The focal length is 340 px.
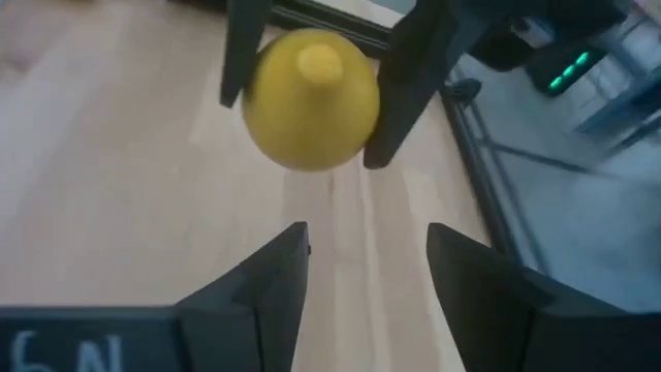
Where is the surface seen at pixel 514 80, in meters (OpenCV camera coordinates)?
(1.534, -0.877, 2.765)

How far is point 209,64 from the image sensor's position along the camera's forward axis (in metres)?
0.359

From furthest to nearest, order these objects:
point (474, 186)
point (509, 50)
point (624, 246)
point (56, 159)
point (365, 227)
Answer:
point (624, 246) > point (474, 186) > point (365, 227) > point (56, 159) > point (509, 50)

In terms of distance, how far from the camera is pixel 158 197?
260mm

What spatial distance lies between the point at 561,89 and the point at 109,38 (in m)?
3.472

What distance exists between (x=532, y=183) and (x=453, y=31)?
2.234 metres

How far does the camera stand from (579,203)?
2.085m

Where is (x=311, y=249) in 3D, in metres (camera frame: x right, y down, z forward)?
(-0.016, 0.054, 0.285)

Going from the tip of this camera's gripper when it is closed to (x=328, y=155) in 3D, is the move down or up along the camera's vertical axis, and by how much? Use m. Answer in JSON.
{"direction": "up", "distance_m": 0.026}

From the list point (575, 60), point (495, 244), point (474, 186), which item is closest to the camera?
point (495, 244)

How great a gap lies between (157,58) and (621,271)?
243.8 centimetres

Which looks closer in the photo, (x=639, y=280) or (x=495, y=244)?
(x=495, y=244)

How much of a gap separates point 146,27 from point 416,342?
409 millimetres

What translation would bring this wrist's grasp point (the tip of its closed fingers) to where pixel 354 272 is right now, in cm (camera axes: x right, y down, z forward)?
(1.0, 5.7, 18.1)

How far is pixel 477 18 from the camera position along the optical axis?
0.103 metres

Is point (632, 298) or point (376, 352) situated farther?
point (632, 298)

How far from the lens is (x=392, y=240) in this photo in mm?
325

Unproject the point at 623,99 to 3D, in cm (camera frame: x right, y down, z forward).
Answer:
(229.8, -67.3, 259.7)

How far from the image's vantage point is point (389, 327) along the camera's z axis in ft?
0.898

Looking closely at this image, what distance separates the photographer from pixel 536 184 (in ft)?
6.598

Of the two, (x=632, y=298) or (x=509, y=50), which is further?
(x=632, y=298)

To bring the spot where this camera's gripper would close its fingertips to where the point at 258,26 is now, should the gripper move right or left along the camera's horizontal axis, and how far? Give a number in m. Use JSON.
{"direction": "left", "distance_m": 0.029}

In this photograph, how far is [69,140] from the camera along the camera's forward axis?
258mm

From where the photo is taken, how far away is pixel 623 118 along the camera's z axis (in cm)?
280.6

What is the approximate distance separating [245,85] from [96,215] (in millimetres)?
211

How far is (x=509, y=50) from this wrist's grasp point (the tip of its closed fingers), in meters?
0.125

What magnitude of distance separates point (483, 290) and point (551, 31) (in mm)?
133
